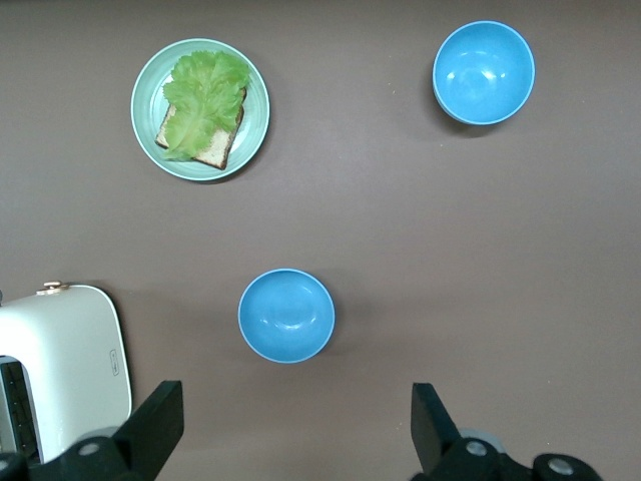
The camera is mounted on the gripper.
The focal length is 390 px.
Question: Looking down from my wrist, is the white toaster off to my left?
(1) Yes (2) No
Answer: (1) Yes

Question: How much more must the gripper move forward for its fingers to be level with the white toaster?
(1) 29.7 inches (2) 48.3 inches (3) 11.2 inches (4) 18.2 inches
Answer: (3) 11.2 inches

